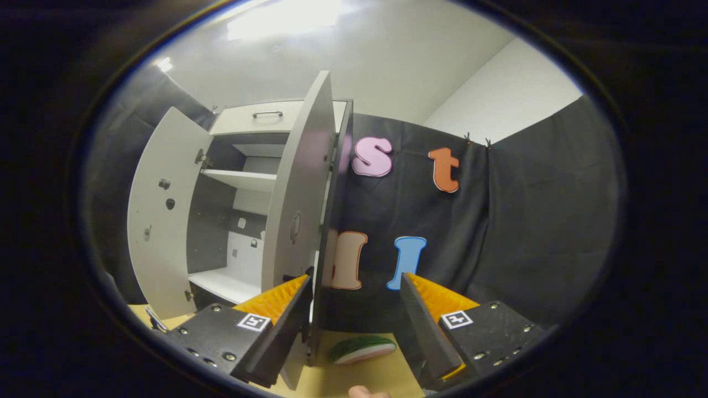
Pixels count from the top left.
Quick check: how far is the point at 418,164 from the point at 394,335, in centimetres?
102.5 centimeters

Quick check: how far is the point at 453,82 from the point at 373,207, in centimetres?
163.7 centimeters

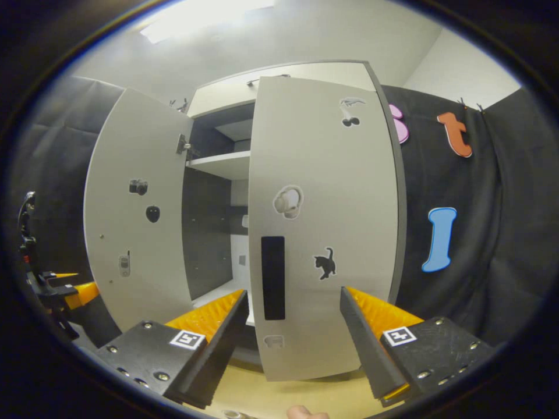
Quick check: how far is the point at 342,82 from the point at 418,260, in centimetres?
75.4 centimeters

Quick check: how far is the point at 404,93 from the point at 222,242, in centimetres?
113.9 centimeters

